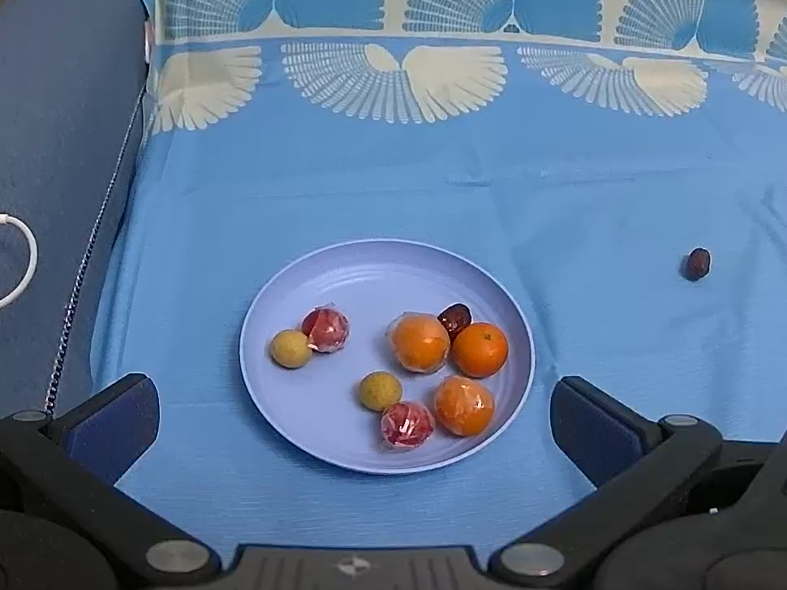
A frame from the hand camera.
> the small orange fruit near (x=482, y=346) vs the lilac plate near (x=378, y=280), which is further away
lilac plate
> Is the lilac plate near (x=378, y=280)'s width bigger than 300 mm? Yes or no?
no
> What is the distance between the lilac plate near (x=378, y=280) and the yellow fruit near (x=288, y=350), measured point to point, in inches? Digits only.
3.9
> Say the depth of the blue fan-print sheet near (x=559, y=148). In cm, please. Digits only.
61.3
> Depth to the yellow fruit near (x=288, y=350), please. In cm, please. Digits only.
40.1
